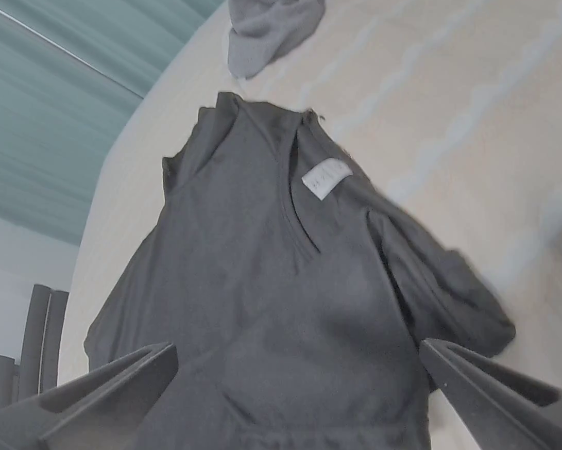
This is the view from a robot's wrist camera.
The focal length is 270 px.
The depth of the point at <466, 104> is 0.140 m.
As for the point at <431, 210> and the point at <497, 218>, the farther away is the point at <431, 210>.
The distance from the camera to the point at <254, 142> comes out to 0.271 m.
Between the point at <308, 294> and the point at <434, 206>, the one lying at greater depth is the point at <308, 294>.
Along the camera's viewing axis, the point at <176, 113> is 0.564 m out.
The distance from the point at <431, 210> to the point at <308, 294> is 0.089 m.
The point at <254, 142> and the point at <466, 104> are 0.198 m apart.
